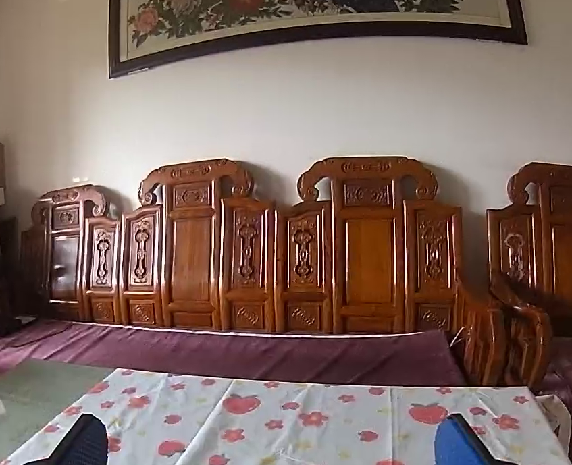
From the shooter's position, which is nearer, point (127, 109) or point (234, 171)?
point (234, 171)

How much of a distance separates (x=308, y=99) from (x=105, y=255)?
43.89 inches

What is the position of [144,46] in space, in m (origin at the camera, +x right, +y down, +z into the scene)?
(-0.626, -0.875, 1.697)

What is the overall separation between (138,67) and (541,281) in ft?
6.184

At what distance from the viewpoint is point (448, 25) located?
1.405 meters

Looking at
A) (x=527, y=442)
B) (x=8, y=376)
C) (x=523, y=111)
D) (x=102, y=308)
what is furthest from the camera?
(x=102, y=308)

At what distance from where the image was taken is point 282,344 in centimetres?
138.5

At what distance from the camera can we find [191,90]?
1.693m

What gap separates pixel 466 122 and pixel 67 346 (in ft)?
5.799

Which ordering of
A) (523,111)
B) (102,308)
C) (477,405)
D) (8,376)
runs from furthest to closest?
(102,308), (523,111), (8,376), (477,405)

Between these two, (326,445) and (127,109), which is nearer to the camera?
(326,445)

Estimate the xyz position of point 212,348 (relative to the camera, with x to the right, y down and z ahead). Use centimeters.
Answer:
(-25.5, 39.8, 138.2)

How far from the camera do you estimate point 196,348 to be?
137.4 centimetres

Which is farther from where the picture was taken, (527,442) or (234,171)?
(234,171)

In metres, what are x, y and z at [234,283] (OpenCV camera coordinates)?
(-0.200, 0.196, 1.603)

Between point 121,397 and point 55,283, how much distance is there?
1.276m

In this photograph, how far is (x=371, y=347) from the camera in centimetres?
131.3

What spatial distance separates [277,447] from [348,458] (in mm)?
126

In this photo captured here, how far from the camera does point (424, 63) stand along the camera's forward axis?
4.821 ft

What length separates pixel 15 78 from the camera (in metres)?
1.909

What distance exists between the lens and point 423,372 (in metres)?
1.095

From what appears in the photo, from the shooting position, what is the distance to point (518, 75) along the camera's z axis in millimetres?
1381

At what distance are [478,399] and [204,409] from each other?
575 millimetres
